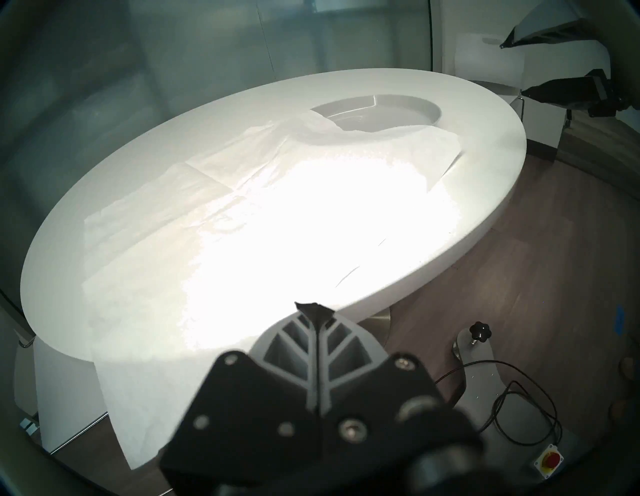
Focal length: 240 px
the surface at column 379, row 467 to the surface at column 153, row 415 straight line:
11.7 cm.
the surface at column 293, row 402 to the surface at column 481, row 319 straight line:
97.6 cm.
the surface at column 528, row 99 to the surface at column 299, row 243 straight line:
204.2 cm.
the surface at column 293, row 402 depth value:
6.0 cm.
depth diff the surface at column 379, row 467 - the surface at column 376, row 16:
-105.1 cm.
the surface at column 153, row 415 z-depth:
10.1 cm.
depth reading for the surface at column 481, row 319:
80.7 cm.
